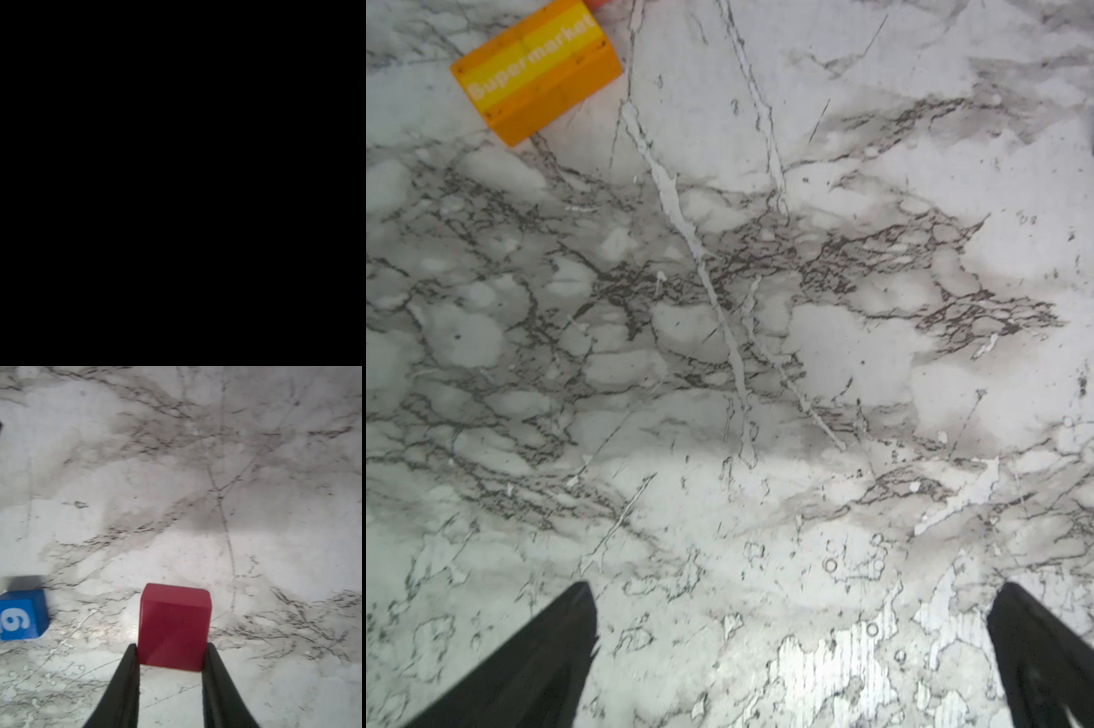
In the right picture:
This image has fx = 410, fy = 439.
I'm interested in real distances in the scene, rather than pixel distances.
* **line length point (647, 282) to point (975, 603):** 191 millimeters
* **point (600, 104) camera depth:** 191 millimeters
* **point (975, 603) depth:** 159 millimeters
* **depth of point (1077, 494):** 159 millimeters
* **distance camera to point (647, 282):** 182 millimeters
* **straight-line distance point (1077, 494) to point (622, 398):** 204 millimeters
